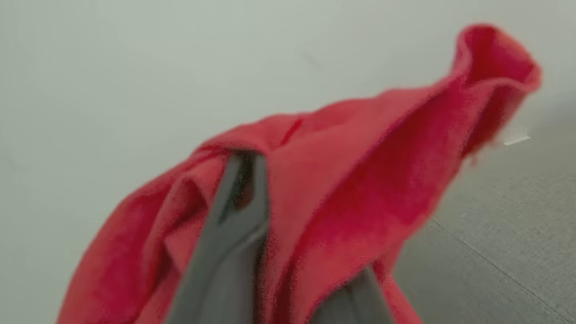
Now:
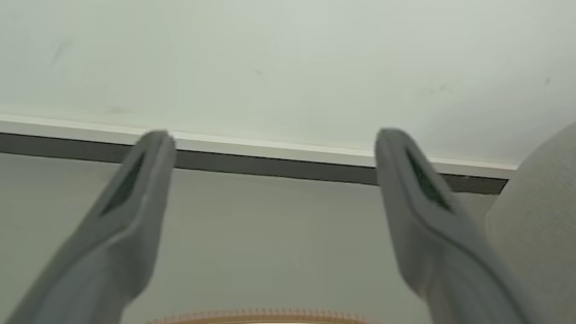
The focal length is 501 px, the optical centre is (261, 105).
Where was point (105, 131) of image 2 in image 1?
out of view
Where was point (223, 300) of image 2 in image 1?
out of view
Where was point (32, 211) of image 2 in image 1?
out of view
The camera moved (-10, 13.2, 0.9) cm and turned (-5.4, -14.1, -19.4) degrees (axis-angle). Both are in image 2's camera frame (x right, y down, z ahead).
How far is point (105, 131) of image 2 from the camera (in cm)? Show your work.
In image 1: out of view, so can't triangulate
Depth ≈ 77.0 cm
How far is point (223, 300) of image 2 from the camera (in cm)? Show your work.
In image 1: out of view, so can't triangulate
Depth ≈ 64.6 cm
